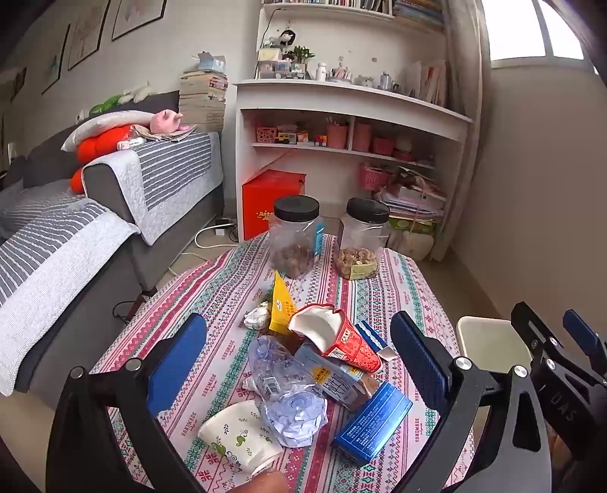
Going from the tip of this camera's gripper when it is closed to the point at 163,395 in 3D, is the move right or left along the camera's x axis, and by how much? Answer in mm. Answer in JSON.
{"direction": "left", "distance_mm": 48}

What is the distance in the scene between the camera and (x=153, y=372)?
6.0cm

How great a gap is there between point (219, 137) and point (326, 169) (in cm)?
64.1

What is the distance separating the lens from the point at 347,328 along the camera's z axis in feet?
0.891

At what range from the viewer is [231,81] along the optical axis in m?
1.014

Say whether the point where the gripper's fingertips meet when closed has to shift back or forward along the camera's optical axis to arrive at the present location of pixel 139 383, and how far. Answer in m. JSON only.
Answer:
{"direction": "back", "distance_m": 0.076}

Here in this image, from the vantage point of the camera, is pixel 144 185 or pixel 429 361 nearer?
pixel 429 361

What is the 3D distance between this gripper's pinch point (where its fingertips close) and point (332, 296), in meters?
0.362

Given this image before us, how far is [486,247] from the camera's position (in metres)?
0.779

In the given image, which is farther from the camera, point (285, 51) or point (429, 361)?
point (285, 51)

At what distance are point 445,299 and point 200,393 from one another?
0.970 meters

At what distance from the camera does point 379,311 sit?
44.5cm

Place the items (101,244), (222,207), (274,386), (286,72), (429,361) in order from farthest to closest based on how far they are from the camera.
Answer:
(222,207) → (286,72) → (101,244) → (274,386) → (429,361)

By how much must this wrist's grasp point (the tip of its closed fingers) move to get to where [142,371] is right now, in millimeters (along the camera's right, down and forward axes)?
(-54, 7, -71)

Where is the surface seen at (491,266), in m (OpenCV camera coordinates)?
(0.809, 0.067, 0.737)

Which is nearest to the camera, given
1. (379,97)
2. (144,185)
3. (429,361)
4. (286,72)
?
(429,361)

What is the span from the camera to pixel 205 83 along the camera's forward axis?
83.3 cm

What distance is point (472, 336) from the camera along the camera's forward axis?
429mm

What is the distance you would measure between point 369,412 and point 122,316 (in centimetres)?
75.7

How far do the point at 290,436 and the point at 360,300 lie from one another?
1.080 ft

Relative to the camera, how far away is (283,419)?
0.194 meters

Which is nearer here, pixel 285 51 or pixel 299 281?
pixel 299 281

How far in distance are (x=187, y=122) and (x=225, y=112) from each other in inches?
10.73

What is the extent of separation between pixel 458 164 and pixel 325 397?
1.060m

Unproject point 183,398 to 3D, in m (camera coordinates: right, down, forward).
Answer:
(-0.170, 0.216, 0.261)

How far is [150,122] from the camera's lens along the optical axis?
2.387 feet

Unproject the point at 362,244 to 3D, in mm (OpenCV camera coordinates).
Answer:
(134, -15, 481)
